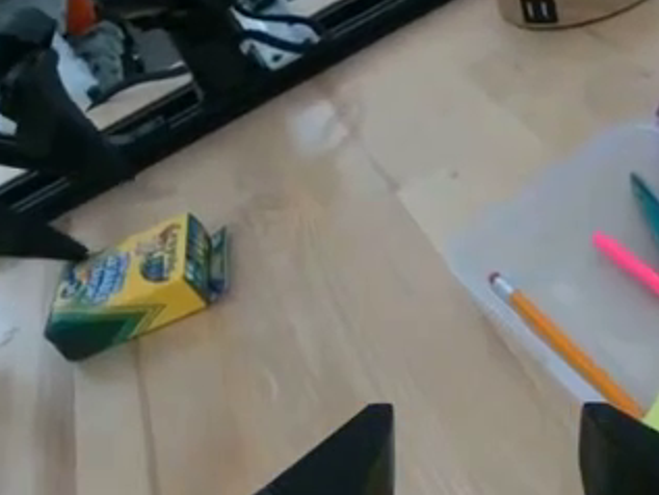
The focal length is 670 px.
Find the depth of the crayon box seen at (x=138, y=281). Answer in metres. 0.414m from the camera.
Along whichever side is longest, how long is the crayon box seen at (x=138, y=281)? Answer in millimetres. About 120mm.
